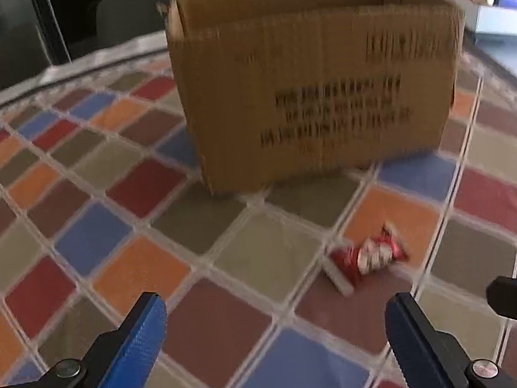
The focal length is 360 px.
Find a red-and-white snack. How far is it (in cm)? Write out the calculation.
Position in the image: (345, 266)
Edge pixels: (329, 279), (398, 236)
Size in the image = √((398 − 329)² + (279 − 236)²) = 81 px
True size ≈ 6.0 cm
Depth = focal length × true size / size in the image = 360 × 6.0 / 81 = 26.7 cm
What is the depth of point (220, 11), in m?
0.32
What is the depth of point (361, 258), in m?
0.24
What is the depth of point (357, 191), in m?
0.31
